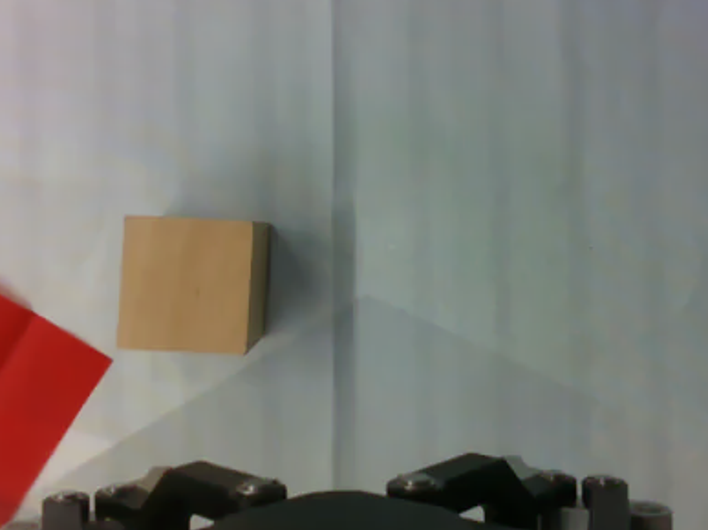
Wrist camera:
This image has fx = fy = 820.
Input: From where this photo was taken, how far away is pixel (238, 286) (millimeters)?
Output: 367mm
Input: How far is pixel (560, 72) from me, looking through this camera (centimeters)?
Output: 42.8cm
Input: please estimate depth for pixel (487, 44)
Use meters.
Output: 0.427m
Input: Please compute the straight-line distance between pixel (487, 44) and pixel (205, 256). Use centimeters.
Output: 18.5cm
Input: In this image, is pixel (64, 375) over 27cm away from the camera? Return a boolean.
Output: true
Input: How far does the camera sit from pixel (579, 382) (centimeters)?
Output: 43.4cm
